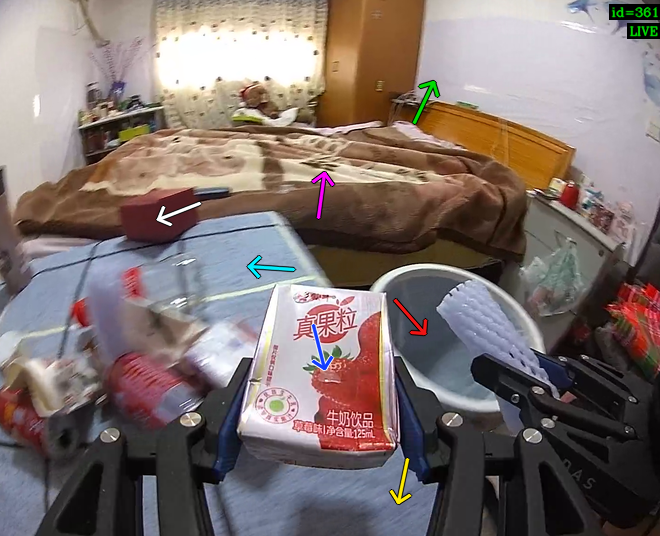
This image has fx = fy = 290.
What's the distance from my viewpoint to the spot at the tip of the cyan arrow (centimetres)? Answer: 36.0 centimeters.
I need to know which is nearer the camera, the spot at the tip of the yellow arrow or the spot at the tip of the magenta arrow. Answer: The spot at the tip of the yellow arrow.
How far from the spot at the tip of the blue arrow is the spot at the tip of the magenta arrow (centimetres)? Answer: 87.7 centimeters.
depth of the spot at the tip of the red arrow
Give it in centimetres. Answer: 43.5 centimeters.
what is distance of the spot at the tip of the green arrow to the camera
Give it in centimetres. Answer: 175.5 centimeters.
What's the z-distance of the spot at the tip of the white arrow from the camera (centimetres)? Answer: 35.4 centimeters.
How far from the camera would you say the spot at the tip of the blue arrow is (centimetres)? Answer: 9.4 centimeters.
